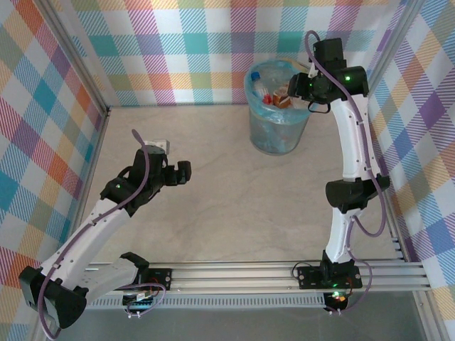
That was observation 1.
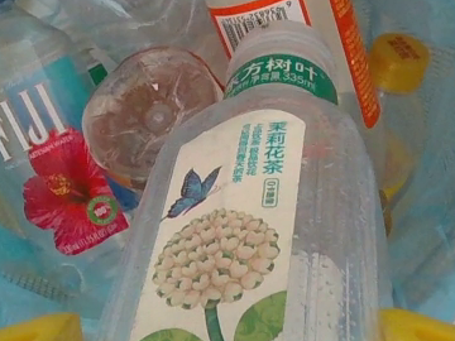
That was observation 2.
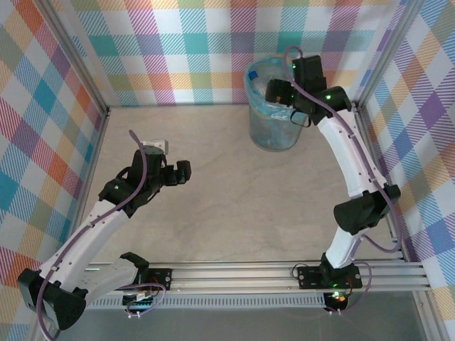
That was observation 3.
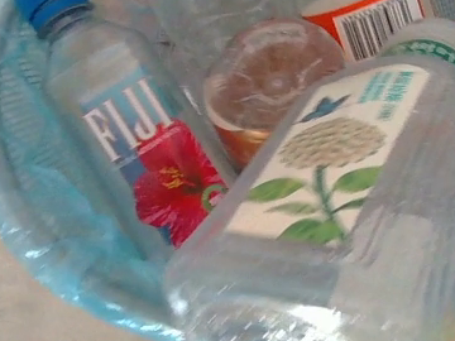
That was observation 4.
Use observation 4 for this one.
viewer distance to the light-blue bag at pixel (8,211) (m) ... 0.182
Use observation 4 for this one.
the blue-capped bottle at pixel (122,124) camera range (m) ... 0.211
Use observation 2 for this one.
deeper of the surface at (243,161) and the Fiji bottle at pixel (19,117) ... Fiji bottle at pixel (19,117)
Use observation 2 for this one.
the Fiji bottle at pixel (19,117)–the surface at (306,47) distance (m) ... 0.125
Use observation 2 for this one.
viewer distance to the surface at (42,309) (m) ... 0.184
